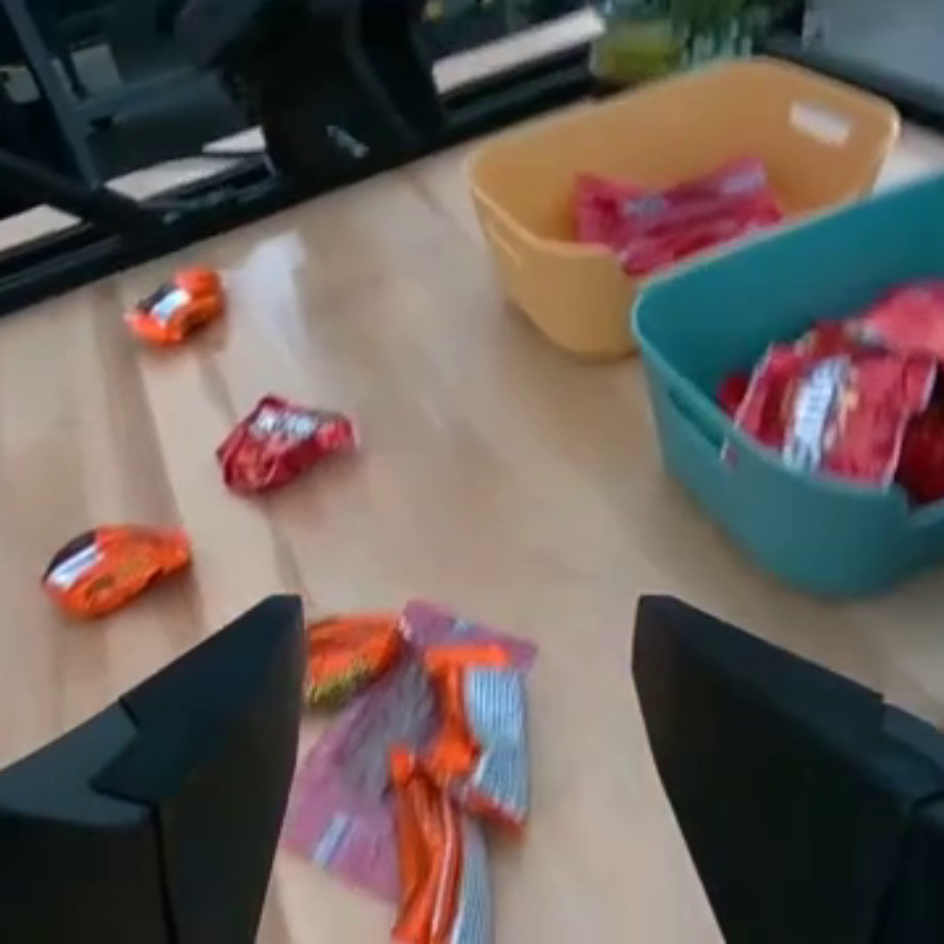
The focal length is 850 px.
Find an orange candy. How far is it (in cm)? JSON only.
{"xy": [357, 643], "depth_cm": 34.4}
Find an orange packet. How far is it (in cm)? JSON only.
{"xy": [114, 559], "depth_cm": 40.5}
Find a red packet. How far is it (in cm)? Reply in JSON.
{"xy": [289, 433], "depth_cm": 44.4}
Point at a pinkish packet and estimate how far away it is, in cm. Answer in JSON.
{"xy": [342, 829], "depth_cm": 30.4}
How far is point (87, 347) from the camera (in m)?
0.592
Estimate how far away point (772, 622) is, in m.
0.331
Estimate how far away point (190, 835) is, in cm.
6.3
